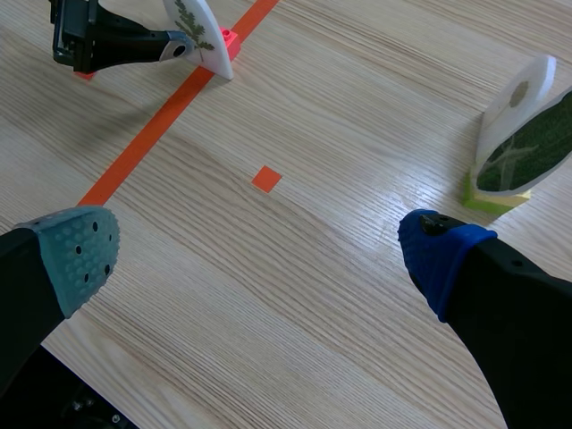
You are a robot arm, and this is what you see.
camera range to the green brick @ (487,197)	27 centimeters
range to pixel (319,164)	31 centimeters
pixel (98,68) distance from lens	27 centimeters
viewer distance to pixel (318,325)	27 centimeters
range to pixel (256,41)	36 centimeters
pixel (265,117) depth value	33 centimeters
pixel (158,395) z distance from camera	26 centimeters
